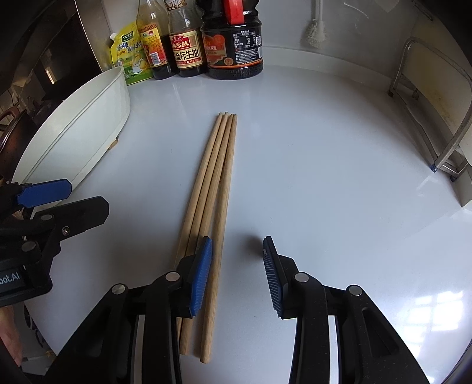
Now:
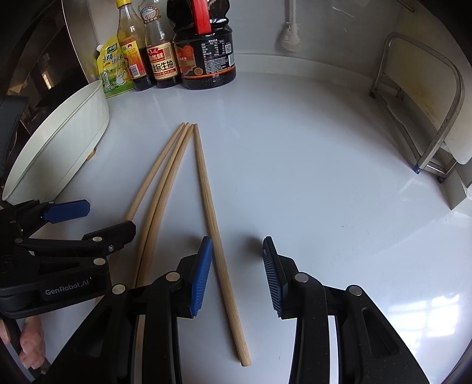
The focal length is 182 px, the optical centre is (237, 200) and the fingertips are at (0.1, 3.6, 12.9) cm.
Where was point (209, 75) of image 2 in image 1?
[238, 66]
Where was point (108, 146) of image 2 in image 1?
[129, 135]
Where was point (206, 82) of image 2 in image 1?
[234, 73]
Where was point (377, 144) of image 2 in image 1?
[399, 142]
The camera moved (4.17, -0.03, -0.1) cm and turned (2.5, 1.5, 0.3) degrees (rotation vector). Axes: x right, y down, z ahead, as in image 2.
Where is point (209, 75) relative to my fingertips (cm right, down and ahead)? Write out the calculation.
In image 1: (238, 66)
Lens distortion: too large to triangulate
Estimated depth ≈ 24.2 cm
Right of the camera ≈ -4.5 cm
Down from the camera ≈ -20.4 cm
From the fingertips = (right, down, depth) − fingertips = (-4.5, -20.4, 24.2) − (0.1, 3.6, 12.9) = (-4.6, -24.0, 11.3) cm
Is that point where the fingertips would close? no
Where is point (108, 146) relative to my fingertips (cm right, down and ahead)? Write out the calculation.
In image 1: (129, 135)
Lens distortion: too large to triangulate
Estimated depth ≈ 21.2 cm
Right of the camera ≈ -19.3 cm
Down from the camera ≈ -8.2 cm
From the fingertips = (right, down, depth) − fingertips = (-19.3, -8.2, 21.2) − (0.1, 3.6, 12.9) = (-19.4, -11.8, 8.3) cm
Is that point where the fingertips would close? no
